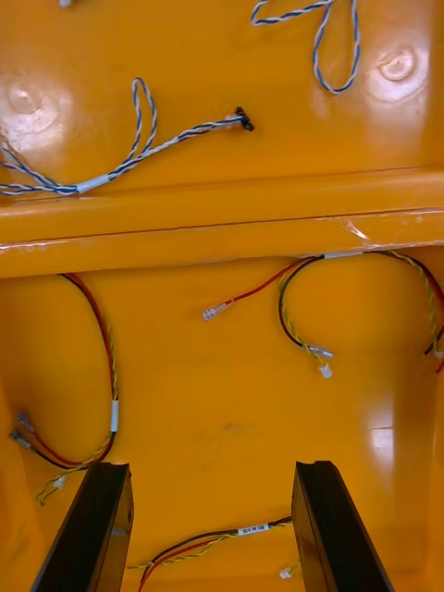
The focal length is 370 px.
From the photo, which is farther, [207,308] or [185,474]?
[185,474]

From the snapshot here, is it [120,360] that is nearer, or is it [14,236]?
[14,236]

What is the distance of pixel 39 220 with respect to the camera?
158 millimetres

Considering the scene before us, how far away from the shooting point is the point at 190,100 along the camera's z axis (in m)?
0.202

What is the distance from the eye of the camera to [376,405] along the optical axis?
25.4cm

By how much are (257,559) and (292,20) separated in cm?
36.9

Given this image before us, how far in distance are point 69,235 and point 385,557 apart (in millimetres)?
335

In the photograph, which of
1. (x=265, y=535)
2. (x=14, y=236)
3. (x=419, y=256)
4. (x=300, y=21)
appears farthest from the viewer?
(x=265, y=535)

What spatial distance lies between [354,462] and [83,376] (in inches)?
8.01

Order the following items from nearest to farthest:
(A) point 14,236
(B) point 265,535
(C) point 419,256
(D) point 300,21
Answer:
(A) point 14,236 → (D) point 300,21 → (C) point 419,256 → (B) point 265,535

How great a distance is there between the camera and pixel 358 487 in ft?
0.891

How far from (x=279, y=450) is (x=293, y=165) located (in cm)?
19.5

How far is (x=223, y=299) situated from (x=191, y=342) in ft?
0.118

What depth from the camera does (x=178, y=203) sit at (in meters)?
0.156

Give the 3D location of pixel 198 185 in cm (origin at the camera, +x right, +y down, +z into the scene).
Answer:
(-0.9, -6.5, 21.4)

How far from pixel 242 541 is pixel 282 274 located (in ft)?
0.703

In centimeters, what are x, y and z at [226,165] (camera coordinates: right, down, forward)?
(0.7, -7.6, 21.1)

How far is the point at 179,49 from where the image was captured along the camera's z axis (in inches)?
7.69

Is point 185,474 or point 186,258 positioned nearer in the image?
point 186,258

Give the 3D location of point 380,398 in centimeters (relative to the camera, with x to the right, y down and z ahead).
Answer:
(11.6, 7.1, 25.2)

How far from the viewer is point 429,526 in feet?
0.921

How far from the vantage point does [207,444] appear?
0.261m

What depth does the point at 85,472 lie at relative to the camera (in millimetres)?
266
